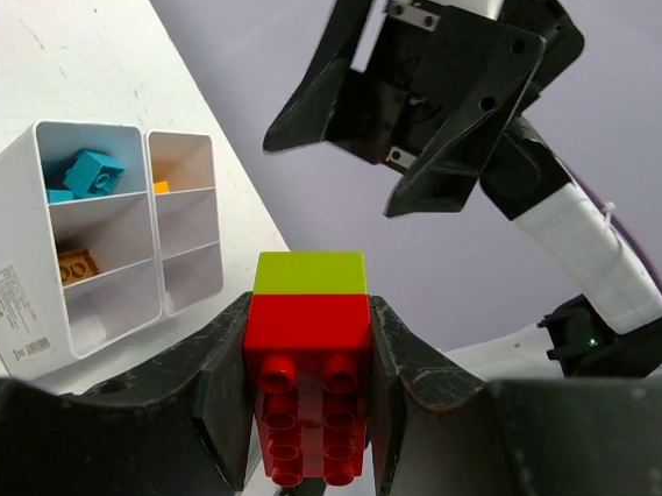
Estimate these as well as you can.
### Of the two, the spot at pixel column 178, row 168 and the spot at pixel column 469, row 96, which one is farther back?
spot at pixel column 178, row 168

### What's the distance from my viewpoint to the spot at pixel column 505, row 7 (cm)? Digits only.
29.7

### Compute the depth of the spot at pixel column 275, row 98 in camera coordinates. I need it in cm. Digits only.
78.5

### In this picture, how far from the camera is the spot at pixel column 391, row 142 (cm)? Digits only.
29.3

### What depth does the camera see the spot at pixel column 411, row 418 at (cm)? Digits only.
6.4

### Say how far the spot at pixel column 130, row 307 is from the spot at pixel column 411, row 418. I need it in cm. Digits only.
38.7

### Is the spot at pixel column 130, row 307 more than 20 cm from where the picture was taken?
Yes.

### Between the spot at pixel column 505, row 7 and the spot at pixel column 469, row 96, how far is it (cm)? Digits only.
10.8

